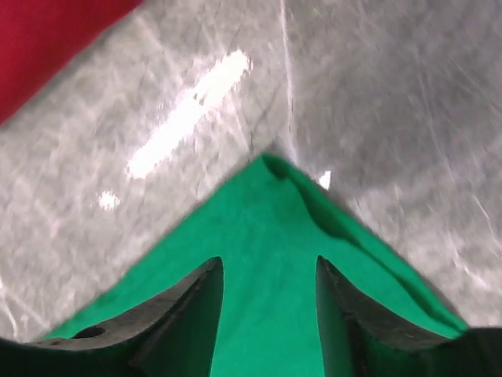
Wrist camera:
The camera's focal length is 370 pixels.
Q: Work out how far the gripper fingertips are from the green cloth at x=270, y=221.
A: 1.4 inches
